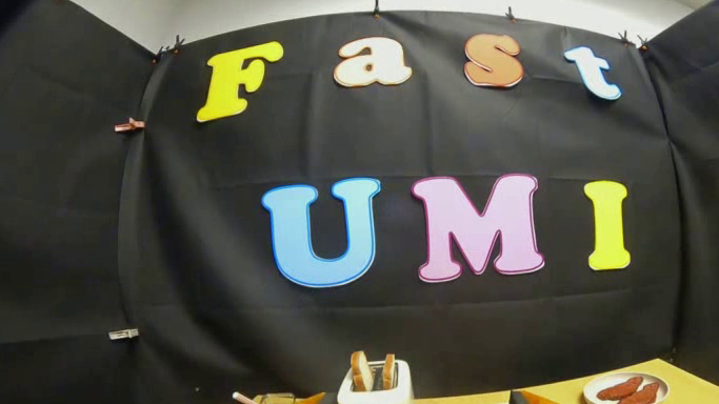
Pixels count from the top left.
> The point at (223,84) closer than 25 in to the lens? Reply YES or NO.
NO.
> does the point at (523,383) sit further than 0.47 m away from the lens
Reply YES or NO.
YES.
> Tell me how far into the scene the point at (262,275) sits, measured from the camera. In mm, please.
854 mm.
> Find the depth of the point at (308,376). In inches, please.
The depth is 30.5 in.
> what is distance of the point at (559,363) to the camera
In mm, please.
Roughly 727 mm.
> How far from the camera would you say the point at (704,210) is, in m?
That's 0.726 m.
